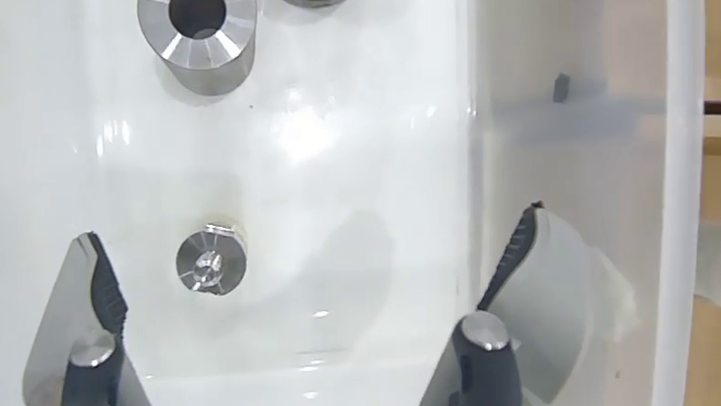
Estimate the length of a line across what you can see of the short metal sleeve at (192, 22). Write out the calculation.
Physical size ≈ 3.7 cm
Endpoints: (139, 22), (255, 22)
Size in the image = 255 − 139 = 116 px
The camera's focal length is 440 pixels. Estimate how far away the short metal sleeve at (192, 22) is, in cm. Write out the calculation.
Distance = focal length × physical size / size in the image = 440 × 3.7 / 116 = 14.0 cm
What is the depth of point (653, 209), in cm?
11.9
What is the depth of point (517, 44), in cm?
17.3
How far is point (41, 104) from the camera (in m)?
0.16
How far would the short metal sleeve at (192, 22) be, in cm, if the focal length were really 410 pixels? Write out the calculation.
Distance = focal length × physical size / size in the image = 410 × 3.7 / 116 = 13.1 cm
